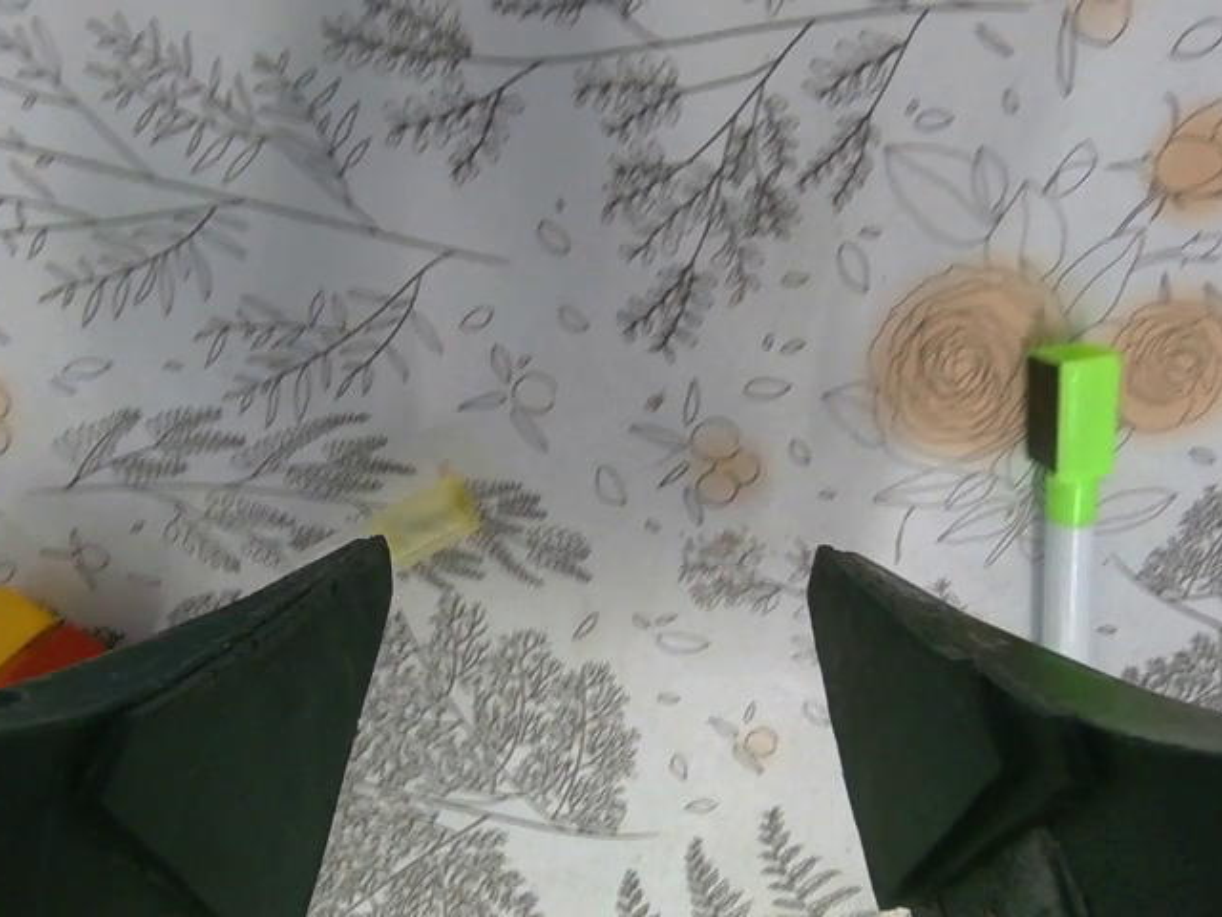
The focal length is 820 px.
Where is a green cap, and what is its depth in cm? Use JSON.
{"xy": [1070, 367], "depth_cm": 14.9}
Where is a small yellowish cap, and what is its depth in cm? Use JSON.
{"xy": [430, 520], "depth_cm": 16.7}
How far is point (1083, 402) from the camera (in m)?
0.150
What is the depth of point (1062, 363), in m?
0.150
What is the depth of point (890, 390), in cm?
16.2
